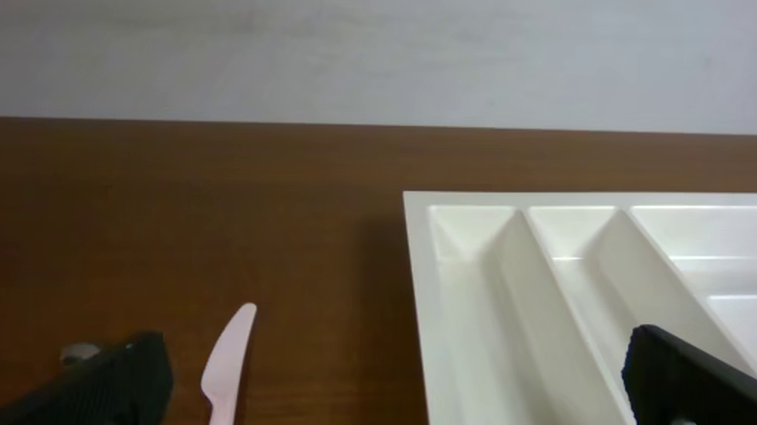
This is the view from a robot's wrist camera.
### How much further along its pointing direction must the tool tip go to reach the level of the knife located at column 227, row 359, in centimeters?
14.3

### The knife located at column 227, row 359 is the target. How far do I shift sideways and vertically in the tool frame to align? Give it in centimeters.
left 10.5 / down 15.1

